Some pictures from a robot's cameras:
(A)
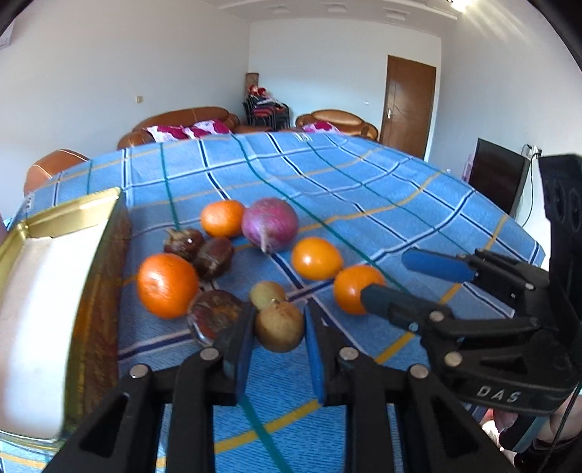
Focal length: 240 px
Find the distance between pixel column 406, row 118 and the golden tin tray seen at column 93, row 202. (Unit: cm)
448.9
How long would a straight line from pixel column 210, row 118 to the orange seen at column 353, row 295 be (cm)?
343.8
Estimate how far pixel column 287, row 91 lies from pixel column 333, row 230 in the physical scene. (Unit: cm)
441.3
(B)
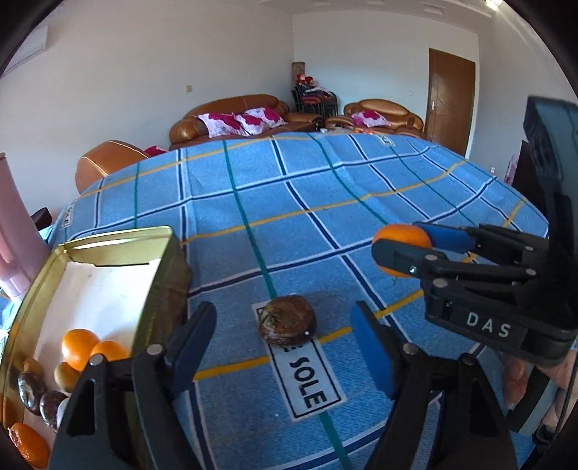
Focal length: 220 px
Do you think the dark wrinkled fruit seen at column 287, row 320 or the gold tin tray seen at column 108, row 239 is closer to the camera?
dark wrinkled fruit
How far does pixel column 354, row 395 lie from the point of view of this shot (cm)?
11.3
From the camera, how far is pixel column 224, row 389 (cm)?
11.9
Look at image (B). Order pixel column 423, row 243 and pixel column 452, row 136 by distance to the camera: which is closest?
pixel column 423, row 243
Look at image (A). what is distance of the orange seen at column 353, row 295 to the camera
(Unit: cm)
15.1
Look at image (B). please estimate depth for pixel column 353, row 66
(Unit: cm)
280.6
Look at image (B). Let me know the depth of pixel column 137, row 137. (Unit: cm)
181.0
